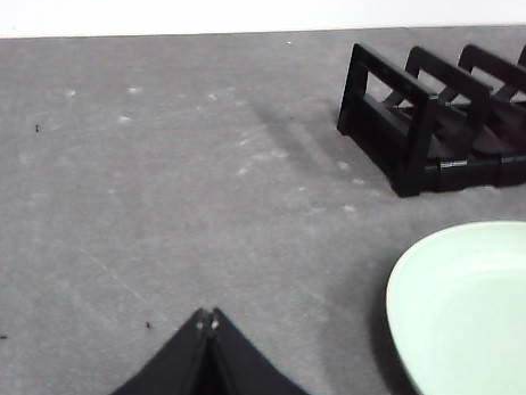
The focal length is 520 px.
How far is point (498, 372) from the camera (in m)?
0.25
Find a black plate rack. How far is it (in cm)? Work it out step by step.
Pixel: (463, 136)
Endpoints: (450, 64), (451, 190)
Size in pixels = √((451 - 450)² + (190 - 64)²) = 126 px
True size ≈ 9.4 cm
Depth = focal length · true size / size in pixels = 520 · 9.4 / 126 = 38.8 cm
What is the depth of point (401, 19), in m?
0.77
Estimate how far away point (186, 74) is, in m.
0.58
